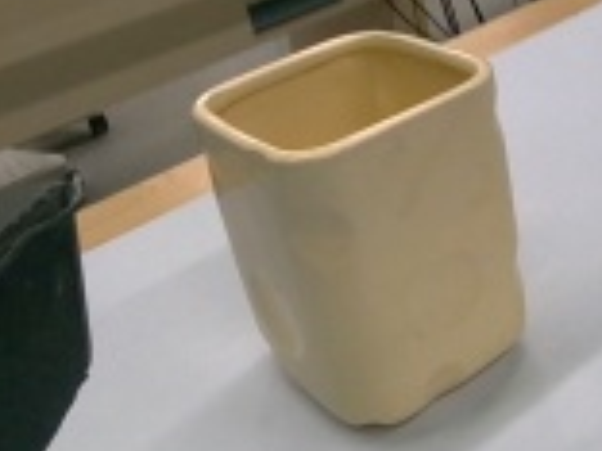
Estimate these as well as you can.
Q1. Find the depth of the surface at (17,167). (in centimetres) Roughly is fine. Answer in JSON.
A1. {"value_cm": 192}

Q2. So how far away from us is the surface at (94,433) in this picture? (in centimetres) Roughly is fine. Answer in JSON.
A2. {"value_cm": 32}

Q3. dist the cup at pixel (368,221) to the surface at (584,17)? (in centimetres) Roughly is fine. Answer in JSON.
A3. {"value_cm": 40}

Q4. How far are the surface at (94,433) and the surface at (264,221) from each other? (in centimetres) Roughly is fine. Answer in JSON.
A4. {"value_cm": 12}

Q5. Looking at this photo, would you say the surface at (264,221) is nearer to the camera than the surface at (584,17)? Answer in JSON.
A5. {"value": true}

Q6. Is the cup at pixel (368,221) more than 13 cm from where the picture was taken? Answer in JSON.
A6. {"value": true}

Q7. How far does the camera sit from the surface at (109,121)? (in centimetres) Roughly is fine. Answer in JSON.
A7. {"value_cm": 232}

